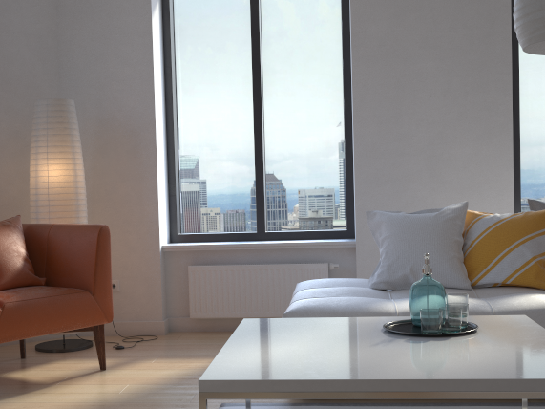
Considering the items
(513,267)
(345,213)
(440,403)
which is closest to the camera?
(440,403)

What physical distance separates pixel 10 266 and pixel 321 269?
2083mm

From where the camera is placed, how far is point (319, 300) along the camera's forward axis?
12.9 ft

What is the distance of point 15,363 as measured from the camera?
4.80 m

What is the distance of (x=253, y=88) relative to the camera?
591 centimetres

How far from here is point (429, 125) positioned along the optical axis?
5.48m

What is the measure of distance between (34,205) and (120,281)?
853 millimetres

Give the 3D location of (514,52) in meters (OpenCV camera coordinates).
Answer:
(1.64, -1.03, 5.84)

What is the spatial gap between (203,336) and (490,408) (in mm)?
2413

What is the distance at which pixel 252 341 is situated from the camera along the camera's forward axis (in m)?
2.85

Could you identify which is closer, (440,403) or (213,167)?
(440,403)

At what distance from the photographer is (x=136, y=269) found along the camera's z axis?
5.65 m

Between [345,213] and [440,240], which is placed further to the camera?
[345,213]

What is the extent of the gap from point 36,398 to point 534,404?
2.26 metres

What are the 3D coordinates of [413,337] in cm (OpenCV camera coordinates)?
(47, 45, 285)

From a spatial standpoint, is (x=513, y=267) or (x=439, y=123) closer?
(x=513, y=267)

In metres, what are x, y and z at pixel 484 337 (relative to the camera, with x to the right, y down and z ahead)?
(0.70, 0.44, 2.82)

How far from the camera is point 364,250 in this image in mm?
5526

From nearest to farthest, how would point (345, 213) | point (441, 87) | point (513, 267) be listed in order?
point (513, 267) → point (441, 87) → point (345, 213)

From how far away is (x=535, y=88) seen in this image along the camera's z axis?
231 inches

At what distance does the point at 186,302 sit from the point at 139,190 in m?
0.83

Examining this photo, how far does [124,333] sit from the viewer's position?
18.5 feet

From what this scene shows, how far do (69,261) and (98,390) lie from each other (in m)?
0.81
